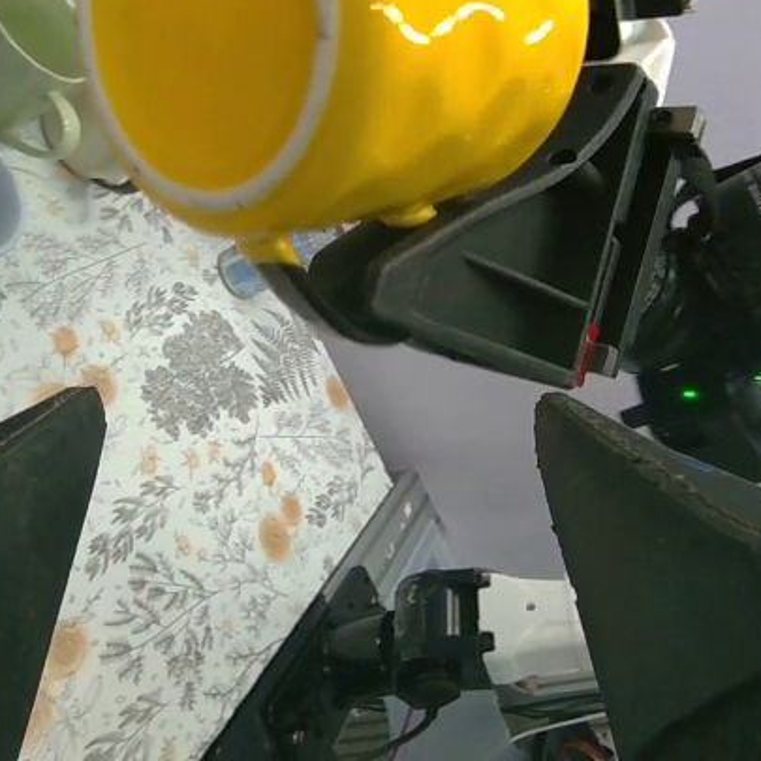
Relative to my fingertips, how far to the side is the yellow mug, in centimeters?
Answer:
0.2 to the right
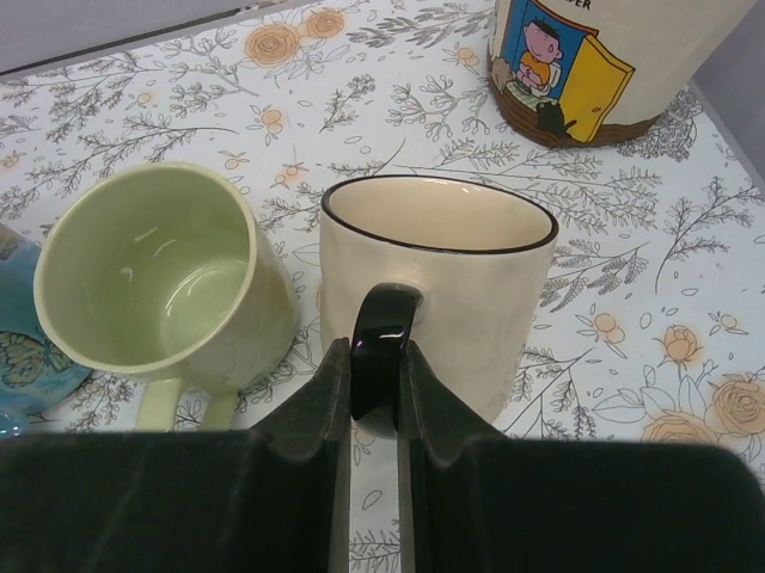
Relative to my fingertips, how far to the side is the blue mug, in centimeters?
Answer:
16.0 to the left
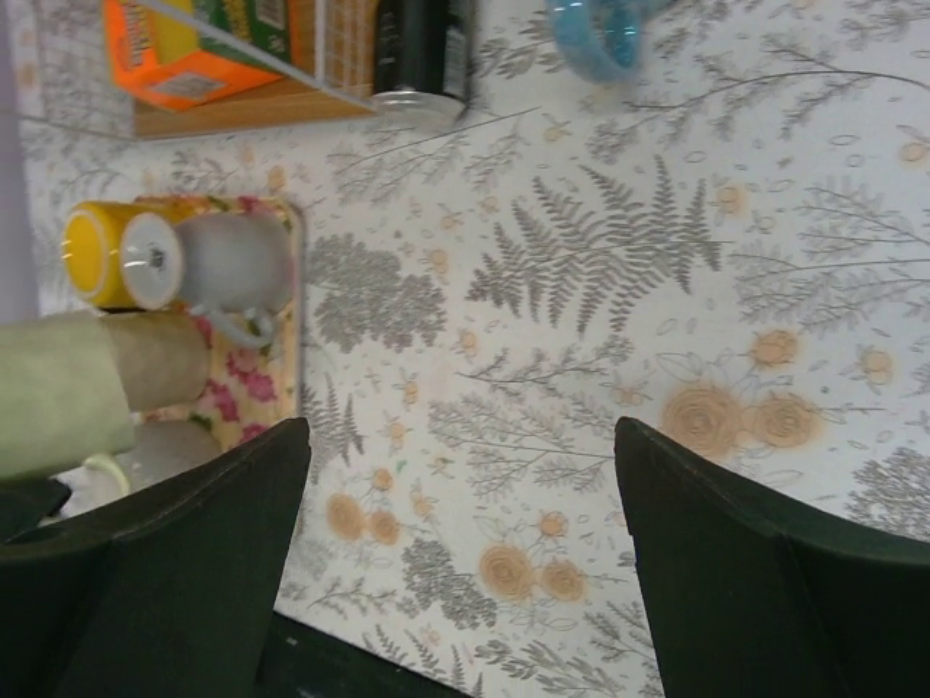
Relative to my fingertips, how far to the side is the black can, in centimeters?
Answer:
2.4 to the left
